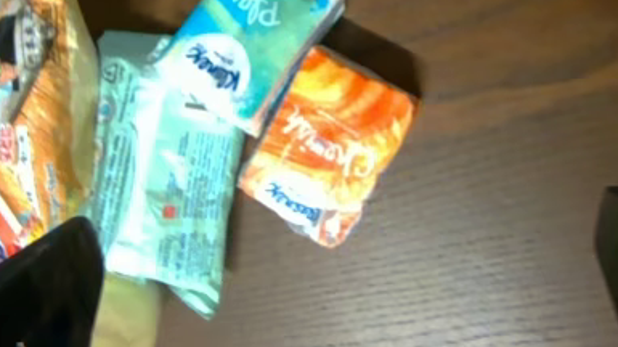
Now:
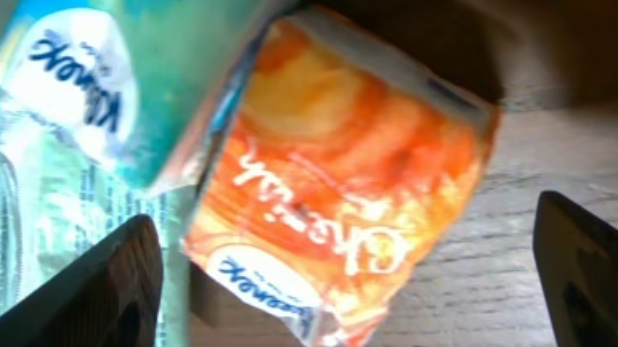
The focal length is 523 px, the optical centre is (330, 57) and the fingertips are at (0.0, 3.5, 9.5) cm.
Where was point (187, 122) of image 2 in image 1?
[271, 87]
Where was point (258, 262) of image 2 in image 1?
[291, 180]
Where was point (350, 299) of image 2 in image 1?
[344, 192]
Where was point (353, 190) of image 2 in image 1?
[350, 126]
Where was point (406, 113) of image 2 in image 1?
[376, 87]
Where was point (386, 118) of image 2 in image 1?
[366, 89]
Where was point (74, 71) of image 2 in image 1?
[207, 65]
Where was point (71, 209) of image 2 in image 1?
[170, 160]
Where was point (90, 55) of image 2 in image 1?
[217, 57]
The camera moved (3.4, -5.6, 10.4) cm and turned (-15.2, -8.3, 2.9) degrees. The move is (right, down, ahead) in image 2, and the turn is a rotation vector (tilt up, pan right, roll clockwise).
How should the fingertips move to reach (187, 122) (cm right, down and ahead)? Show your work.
Same point in image 1: (271, 87)
Lens distortion: small
Corrected for the turn = (271, 87) rotated by (15.2, 8.3, -2.9) degrees = (345, -52)
Disparity in y = -52 - 122 = -174 px
Pixels from centre = -52 - 57 = -109 px
Depth = (focal length × move down - pixels from centre × move ahead) / disparity = (523 × (-5.6) - (-109) × 10.4) / (-174) = (-2928.8 - (-1133.6)) / (-174) = -1795.2 / (-174) = 10.3 cm
Right of the camera = (x - centre x) × depth / focal length = (187 - 330) × 10.3 / 523 = -2.8 cm
Down from the camera = (y - centre y) × depth / focal length = (122 - 57) × 10.3 / 523 = 1.3 cm
From the fingertips = (right, down, depth) - fingertips = (-2.8, 1.3, 10.3) - (0.0, 3.5, 9.5) = (-2.8, -2.2, 0.8) cm
Between the fingers? no
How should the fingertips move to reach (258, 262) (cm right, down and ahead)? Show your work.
Same point in image 1: (291, 180)
Lens distortion: small
Corrected for the turn = (291, 180) rotated by (15.2, 8.3, -2.9) degrees = (370, 39)
Disparity in y = 39 - 262 = -223 px
Pixels from centre = 39 - 57 = -18 px
Depth = (focal length × move down - pixels from centre × move ahead) / disparity = (523 × (-5.6) - (-18) × 10.4) / (-223) = (-2928.8 - (-187.2)) / (-223) = -2741.6 / (-223) = 12.3 cm
Right of the camera = (x - centre x) × depth / focal length = (258 - 330) × 12.3 / 523 = -1.7 cm
Down from the camera = (y - centre y) × depth / focal length = (262 - 57) × 12.3 / 523 = 4.8 cm
From the fingertips = (right, down, depth) - fingertips = (-1.7, 4.8, 12.3) - (0.0, 3.5, 9.5) = (-1.7, 1.3, 2.8) cm
Between the fingers? no
